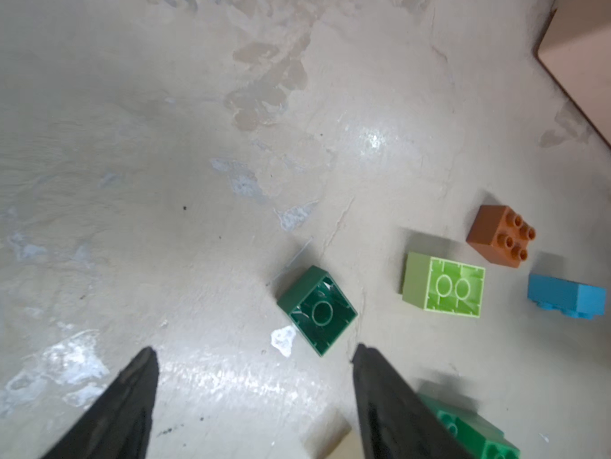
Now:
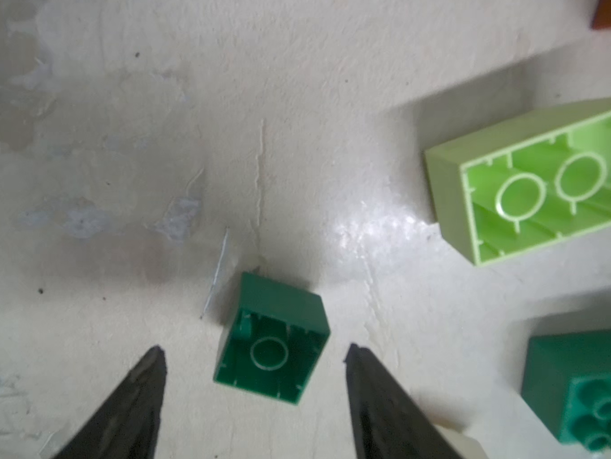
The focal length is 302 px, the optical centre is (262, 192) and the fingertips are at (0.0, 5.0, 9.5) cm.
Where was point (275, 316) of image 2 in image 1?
[337, 290]
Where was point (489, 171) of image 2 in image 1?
[436, 268]
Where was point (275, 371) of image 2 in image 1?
[320, 326]
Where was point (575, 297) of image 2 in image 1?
[439, 374]
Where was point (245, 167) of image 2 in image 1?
[336, 212]
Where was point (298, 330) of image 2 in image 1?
[343, 304]
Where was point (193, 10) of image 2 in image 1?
[350, 137]
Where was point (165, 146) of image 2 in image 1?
[308, 178]
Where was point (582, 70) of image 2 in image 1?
[461, 254]
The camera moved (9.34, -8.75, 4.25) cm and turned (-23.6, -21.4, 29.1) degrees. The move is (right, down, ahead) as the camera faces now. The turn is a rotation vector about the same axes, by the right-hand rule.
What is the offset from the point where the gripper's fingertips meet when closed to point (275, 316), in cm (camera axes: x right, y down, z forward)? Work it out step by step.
Same point in image 1: (337, 290)
Lens distortion: small
Corrected for the turn = (337, 290) rotated by (23.6, 21.4, -29.1) degrees = (484, 83)
Shift in y = 83 - 316 = -233 px
Pixels from centre = 83 - 192 = -109 px
Depth = (focal length · move down - pixels from centre · move ahead) / shift = (302 · (-8.75) - (-109) · 4.25) / (-233) = (-2642.5 - (-463.25)) / (-233) = -2179.25 / (-233) = 9.4 cm
Right of the camera ≈ 0.4 cm
Down from the camera ≈ 3.6 cm
Offset = (right, down, depth) - fingertips = (0.4, 3.6, 9.4) - (0.0, 5.0, 9.5) = (0.4, -1.4, -0.1) cm
Between the fingers? maybe
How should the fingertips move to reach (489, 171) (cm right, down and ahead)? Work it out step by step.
Same point in image 1: (436, 268)
Lens distortion: small
Corrected for the turn = (436, 268) rotated by (23.6, 21.4, -29.1) degrees = (640, -27)
Shift in y = -27 - 171 = -198 px
Pixels from centre = -27 - 192 = -219 px
Depth = (focal length · move down - pixels from centre · move ahead) / shift = (302 · (-8.75) - (-219) · 4.25) / (-198) = (-2642.5 - (-930.75)) / (-198) = -1711.75 / (-198) = 8.6 cm
Right of the camera = (x - centre x) · depth / focal length = (489 - 262) · 8.6 / 302 = 6.5 cm
Down from the camera = (y - centre y) · depth / focal length = (171 - 192) · 8.6 / 302 = -0.6 cm
Offset = (right, down, depth) - fingertips = (6.5, -0.6, 8.6) - (0.0, 5.0, 9.5) = (6.5, -5.6, -0.9) cm
Between the fingers? no
